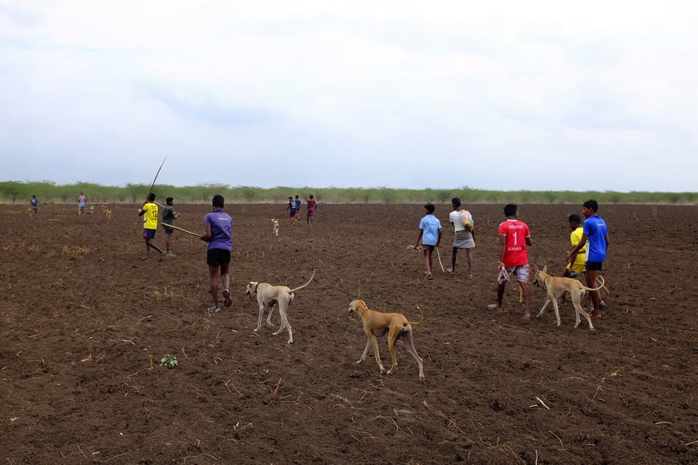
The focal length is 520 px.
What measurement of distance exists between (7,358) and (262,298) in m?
3.62

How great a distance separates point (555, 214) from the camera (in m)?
36.8

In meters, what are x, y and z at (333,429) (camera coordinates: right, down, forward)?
(-0.16, 1.98, 5.25)

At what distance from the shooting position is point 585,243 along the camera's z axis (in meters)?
9.30

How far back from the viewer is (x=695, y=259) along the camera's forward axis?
15.6 m

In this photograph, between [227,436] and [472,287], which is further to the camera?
[472,287]

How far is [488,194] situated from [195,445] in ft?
241

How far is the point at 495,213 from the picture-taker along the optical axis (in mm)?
39031

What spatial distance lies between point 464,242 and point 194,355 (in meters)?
7.38

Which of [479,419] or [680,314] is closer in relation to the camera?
[479,419]

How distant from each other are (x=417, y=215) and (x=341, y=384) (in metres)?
33.7

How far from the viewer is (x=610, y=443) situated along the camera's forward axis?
4.90 m

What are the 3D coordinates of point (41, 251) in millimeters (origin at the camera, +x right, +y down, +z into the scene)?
(-9612, 589, 16328)

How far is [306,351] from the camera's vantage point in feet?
25.0

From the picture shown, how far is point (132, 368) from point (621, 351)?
22.5 ft

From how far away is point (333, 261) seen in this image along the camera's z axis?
15484 millimetres

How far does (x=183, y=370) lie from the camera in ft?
22.3

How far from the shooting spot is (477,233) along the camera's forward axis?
24734 millimetres

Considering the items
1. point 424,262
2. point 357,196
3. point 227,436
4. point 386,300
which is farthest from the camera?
point 357,196

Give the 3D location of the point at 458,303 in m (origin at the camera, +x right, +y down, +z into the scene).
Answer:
(2.19, 1.42, 10.45)

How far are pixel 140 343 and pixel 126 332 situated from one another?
2.20ft

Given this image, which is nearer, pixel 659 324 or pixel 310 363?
pixel 310 363

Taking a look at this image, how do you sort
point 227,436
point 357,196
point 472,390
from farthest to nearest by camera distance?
1. point 357,196
2. point 472,390
3. point 227,436
